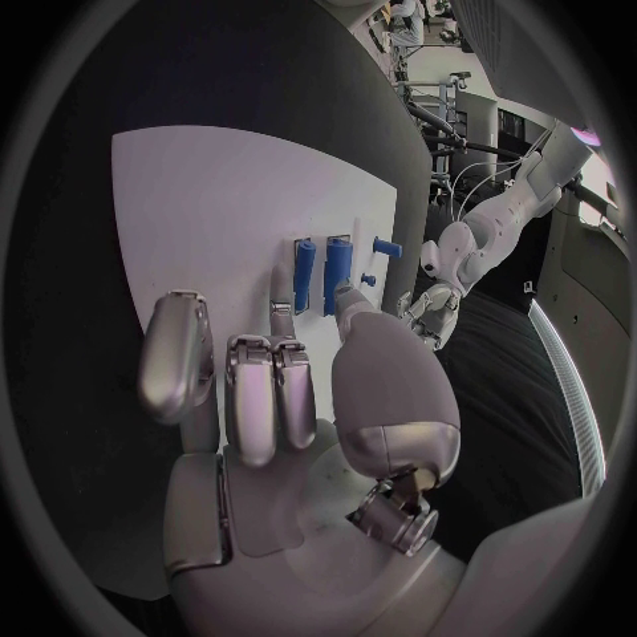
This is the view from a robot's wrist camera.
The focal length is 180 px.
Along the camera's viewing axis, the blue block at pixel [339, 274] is 0.165 m out.
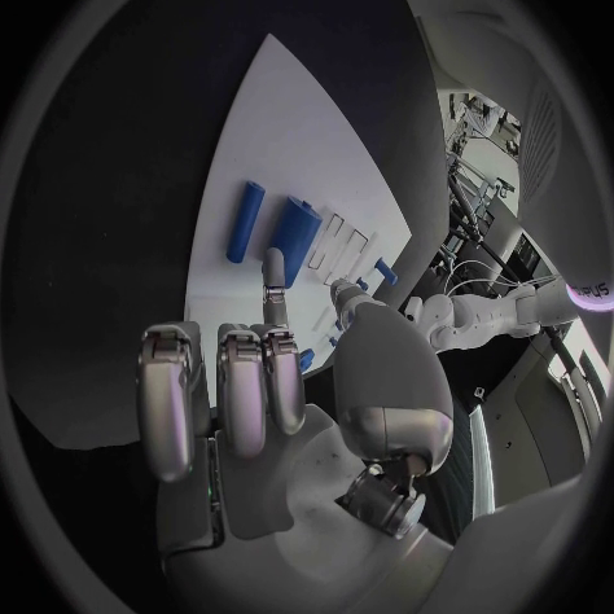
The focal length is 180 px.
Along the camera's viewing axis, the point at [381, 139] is 0.148 m out.
